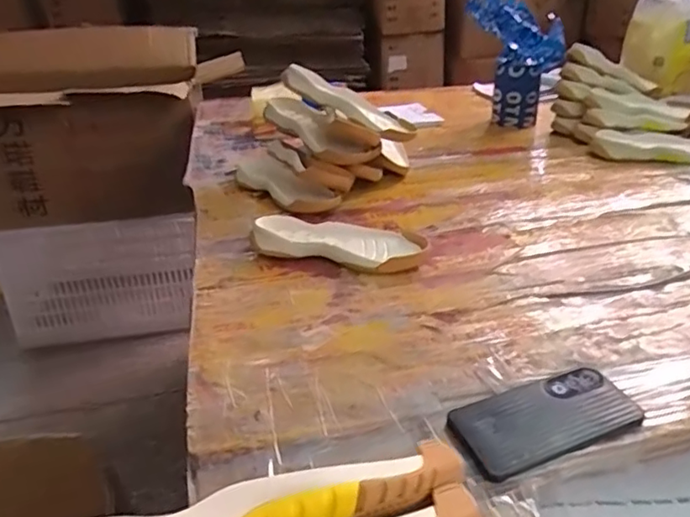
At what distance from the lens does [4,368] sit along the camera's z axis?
180.3cm

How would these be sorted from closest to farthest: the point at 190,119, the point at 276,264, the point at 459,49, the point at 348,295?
the point at 348,295, the point at 276,264, the point at 190,119, the point at 459,49

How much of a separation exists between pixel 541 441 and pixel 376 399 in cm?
15.8

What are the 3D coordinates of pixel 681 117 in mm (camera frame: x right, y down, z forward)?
(739, -311, 1276)

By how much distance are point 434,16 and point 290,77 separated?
1.947 m

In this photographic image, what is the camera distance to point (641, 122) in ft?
4.130

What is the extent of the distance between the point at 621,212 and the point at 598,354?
413 millimetres

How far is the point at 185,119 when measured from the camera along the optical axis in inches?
62.11

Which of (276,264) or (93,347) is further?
(93,347)

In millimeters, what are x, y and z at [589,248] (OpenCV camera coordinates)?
(355, -14, 846)

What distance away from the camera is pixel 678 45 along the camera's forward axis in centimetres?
145.6

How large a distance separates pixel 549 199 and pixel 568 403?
21.62 inches

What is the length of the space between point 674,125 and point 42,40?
5.675ft

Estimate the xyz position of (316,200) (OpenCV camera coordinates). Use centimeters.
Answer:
(-4.7, -9.7, 97.9)

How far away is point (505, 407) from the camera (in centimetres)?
53.1

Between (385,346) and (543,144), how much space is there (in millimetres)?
831

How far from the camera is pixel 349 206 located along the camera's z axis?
1.005m

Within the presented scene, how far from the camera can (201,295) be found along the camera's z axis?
76.6cm

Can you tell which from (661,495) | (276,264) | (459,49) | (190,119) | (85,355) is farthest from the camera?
(459,49)

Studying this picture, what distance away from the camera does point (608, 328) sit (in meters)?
0.671

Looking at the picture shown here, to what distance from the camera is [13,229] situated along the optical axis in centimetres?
170.7

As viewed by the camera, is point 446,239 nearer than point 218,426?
No

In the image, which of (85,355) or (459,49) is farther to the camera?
(459,49)
